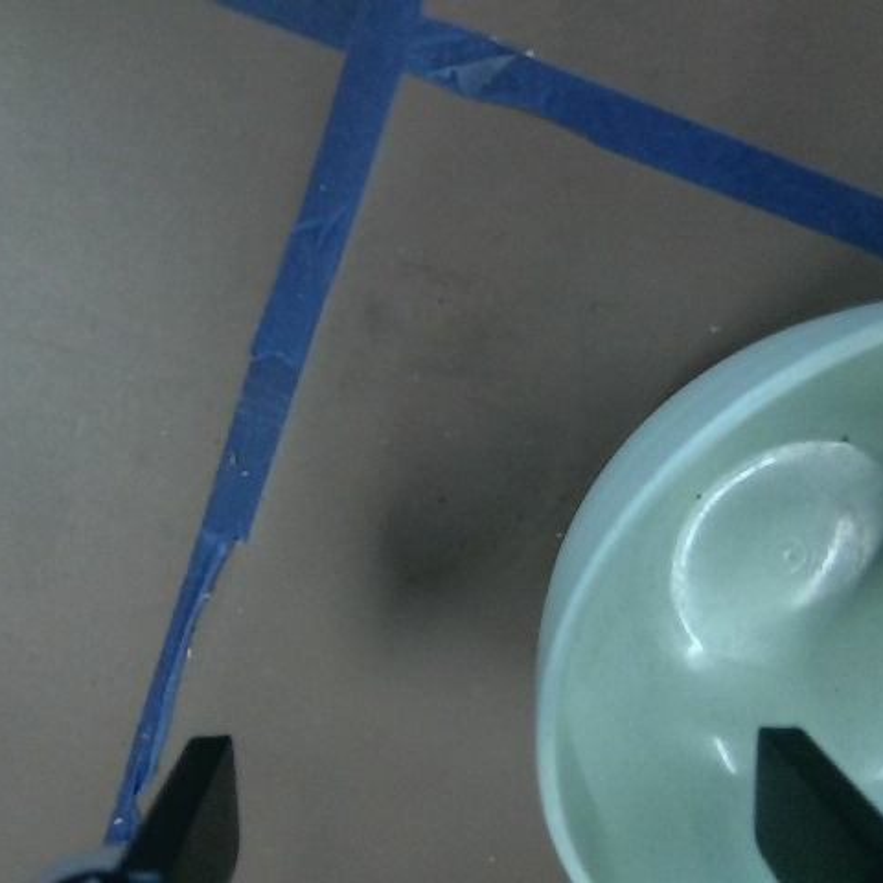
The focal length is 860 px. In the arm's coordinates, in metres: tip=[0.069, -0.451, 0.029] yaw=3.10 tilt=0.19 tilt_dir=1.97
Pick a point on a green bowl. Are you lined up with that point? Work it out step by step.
Green bowl: pixel (791, 607)
Going straight down, the gripper lands at: (466, 655)
Error right in the picture ≈ 0.073 m
Error up in the picture ≈ 0.010 m
Picture right, in the arm's axes = (cos(yaw), sin(yaw)) = (cos(3.10), sin(3.10)) = (-0.999, 0.042)
Picture up, in the arm's axes = (-sin(yaw), cos(yaw)) = (-0.042, -0.999)
Move = error right · picture right + error up · picture up = 0.073 · (-0.999, 0.042) + 0.010 · (-0.042, -0.999) = (-0.073, -0.007) m
New position = tip + move = (0.069, -0.451) + (-0.073, -0.007) = (-0.004, -0.458) m
Distance to move = √((-0.073)² + (-0.007)²) = 0.073 m
Lined up (within 0.02 m)? 0.073 ≥ 0.02, so no
